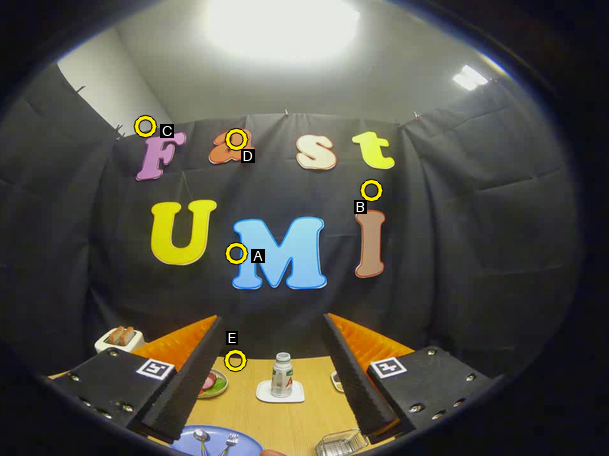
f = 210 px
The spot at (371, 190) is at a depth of 844 mm.
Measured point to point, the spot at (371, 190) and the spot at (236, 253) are 620 mm apart.
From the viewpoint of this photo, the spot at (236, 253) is 727 mm away.
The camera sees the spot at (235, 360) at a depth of 595 mm.
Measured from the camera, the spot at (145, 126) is 1181 mm away.
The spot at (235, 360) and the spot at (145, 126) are 2019 mm apart.
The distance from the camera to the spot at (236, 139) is 863 mm.
